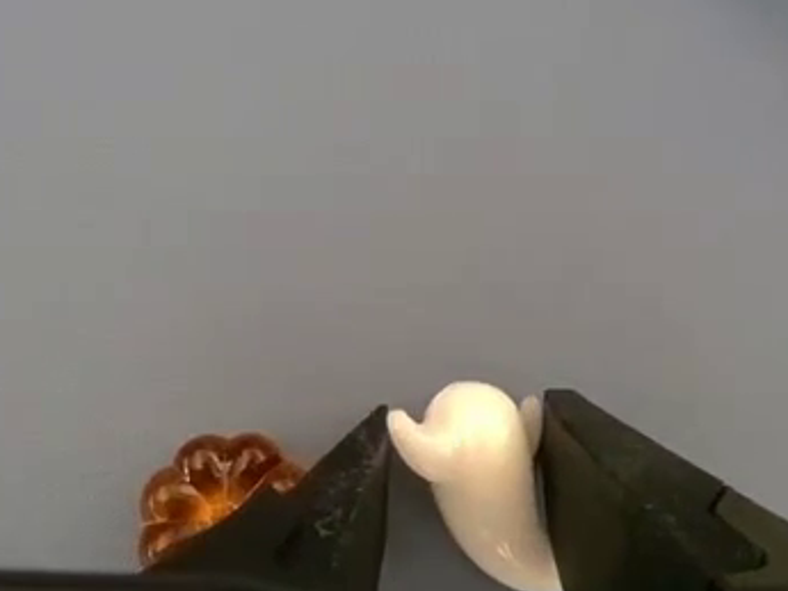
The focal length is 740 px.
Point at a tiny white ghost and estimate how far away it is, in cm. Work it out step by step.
Location: (469, 448)
Edge pixels: (460, 382), (481, 568)
Size in pixels = √((481 − 460)² + (568 − 382)²) = 187 px
True size ≈ 2.6 cm
Depth = focal length × true size ÷ size in pixels = 740 × 2.6 ÷ 187 = 10.3 cm
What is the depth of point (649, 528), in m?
0.067
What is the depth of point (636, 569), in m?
0.070
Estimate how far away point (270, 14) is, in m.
0.135
